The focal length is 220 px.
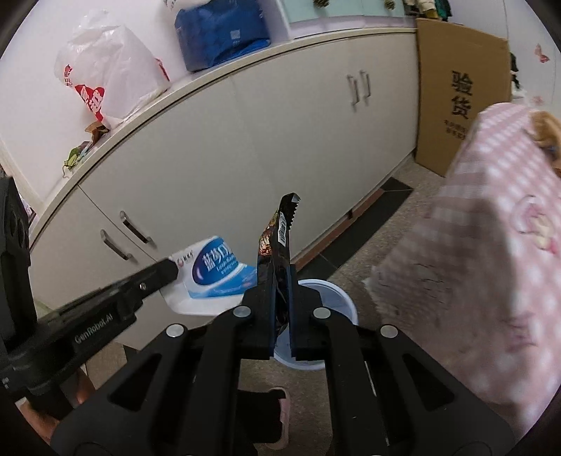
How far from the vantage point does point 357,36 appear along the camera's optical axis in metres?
0.462

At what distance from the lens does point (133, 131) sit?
313mm

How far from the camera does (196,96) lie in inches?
13.81

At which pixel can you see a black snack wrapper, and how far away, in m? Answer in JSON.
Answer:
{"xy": [279, 232], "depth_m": 0.138}

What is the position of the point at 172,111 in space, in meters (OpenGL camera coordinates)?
(-0.209, 0.200, -0.339)

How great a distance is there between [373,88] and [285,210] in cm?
71.4

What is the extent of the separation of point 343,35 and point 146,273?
2.268 ft

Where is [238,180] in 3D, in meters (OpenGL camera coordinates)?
(-0.107, 0.088, -0.518)

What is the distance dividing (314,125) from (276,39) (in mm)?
320

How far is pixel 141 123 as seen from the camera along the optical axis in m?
0.312

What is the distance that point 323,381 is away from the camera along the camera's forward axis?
572 mm

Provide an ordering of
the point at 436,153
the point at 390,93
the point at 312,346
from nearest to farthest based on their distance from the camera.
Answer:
the point at 312,346 → the point at 390,93 → the point at 436,153

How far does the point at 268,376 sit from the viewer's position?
62.9cm

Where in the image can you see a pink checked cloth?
[491, 239]

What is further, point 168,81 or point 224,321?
point 168,81

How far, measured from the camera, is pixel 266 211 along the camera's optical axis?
0.631 m

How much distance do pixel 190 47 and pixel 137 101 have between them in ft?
0.868

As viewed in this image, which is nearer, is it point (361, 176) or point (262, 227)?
point (262, 227)

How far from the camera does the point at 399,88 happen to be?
694 mm
